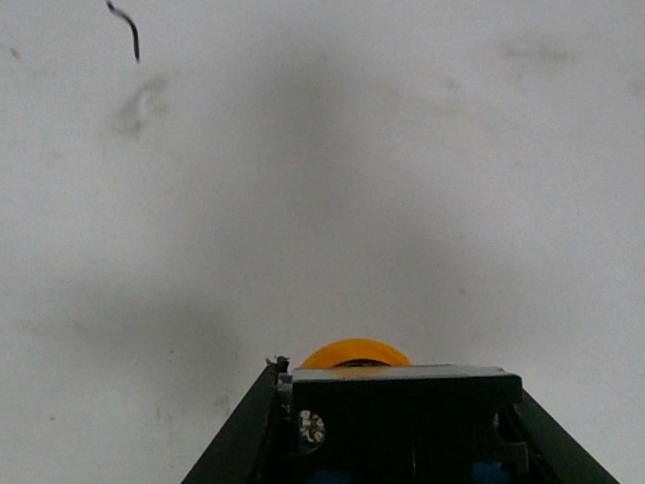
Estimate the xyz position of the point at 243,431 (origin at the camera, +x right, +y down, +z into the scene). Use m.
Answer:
(-0.011, 0.026, 0.077)

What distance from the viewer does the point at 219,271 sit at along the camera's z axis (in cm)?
21.2

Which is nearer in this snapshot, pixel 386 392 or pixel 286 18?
pixel 386 392

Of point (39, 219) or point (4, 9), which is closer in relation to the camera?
point (39, 219)

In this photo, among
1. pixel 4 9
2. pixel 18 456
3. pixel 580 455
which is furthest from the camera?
pixel 4 9

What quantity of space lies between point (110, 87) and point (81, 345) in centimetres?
10.9

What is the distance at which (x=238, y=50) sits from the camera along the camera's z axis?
0.246 m

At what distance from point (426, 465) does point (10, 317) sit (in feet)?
0.593

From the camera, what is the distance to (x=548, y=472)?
0.071m

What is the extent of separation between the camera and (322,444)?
0.077m

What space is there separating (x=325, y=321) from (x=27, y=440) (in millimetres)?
111

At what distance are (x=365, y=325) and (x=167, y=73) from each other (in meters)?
0.136

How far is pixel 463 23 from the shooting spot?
0.256 m

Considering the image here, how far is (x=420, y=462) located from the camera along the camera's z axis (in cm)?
7.7

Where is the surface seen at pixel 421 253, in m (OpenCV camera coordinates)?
(0.039, 0.004, 0.218)

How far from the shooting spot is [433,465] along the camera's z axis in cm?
7.7

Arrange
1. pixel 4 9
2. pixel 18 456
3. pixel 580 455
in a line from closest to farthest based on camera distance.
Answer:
pixel 580 455 → pixel 18 456 → pixel 4 9

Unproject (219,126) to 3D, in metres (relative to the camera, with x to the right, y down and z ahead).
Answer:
(-0.043, -0.048, 0.233)

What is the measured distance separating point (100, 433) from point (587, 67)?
25.2 centimetres

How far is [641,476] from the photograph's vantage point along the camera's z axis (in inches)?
7.67

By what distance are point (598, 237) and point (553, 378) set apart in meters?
0.062

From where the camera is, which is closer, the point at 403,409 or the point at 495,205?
the point at 403,409

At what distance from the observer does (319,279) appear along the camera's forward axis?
0.697 ft
